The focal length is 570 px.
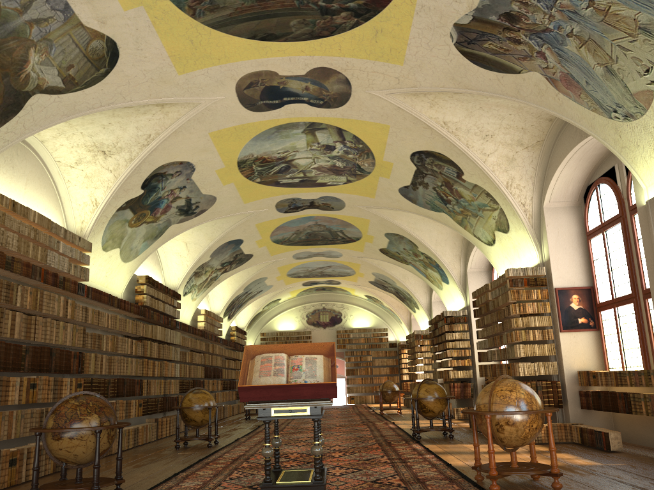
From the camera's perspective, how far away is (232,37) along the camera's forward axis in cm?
998

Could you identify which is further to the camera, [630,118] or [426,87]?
[426,87]

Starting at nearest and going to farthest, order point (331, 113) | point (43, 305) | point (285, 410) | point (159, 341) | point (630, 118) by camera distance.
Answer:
point (285, 410) < point (630, 118) < point (43, 305) < point (331, 113) < point (159, 341)

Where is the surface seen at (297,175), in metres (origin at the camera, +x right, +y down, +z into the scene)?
(-0.89, -2.40, 16.88)

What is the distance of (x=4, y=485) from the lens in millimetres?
8686

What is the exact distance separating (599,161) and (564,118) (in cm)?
303

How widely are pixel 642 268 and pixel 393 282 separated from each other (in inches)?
743

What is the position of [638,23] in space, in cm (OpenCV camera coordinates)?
(395, -295, 717)

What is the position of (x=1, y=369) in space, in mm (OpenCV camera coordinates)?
(-5401, 1874, 9398)

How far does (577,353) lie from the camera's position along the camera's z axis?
12481 mm

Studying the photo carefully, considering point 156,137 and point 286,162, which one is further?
point 286,162

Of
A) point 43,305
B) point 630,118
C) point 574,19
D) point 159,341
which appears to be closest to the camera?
point 574,19

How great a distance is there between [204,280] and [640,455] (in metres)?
17.2

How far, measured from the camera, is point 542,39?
27.8 feet

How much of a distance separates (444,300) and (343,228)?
18.0 feet

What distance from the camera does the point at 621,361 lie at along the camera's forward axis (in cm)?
1151

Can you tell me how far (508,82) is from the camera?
32.3 ft

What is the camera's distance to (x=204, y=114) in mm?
12302

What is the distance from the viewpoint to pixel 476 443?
7.96 meters

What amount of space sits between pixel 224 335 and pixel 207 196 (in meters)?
16.5

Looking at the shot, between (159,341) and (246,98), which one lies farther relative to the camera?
(159,341)

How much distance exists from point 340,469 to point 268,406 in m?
2.88

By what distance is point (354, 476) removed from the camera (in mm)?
8537
